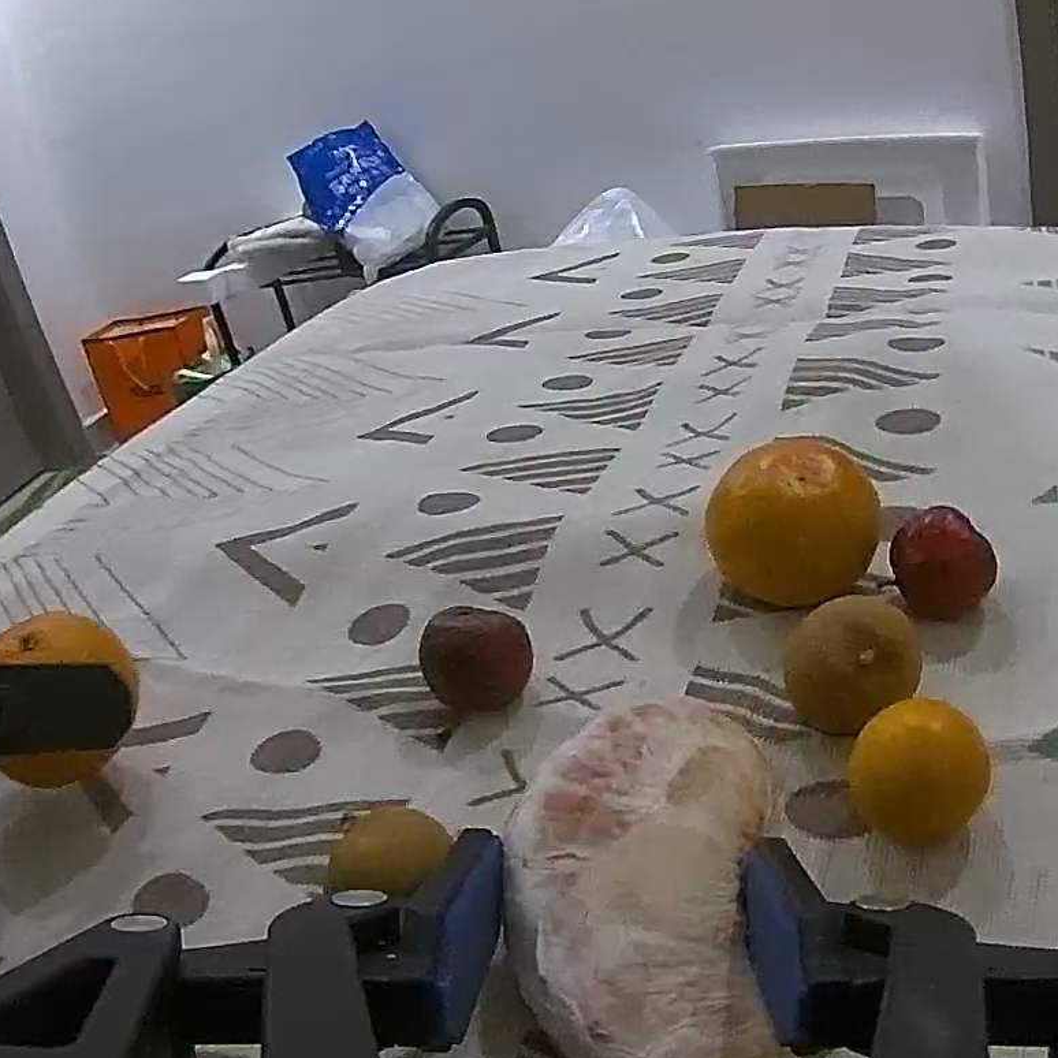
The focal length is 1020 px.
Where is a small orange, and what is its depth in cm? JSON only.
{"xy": [793, 514], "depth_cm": 22.2}
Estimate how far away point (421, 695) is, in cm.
23.7
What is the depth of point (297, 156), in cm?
170.6
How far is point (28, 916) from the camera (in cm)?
19.3
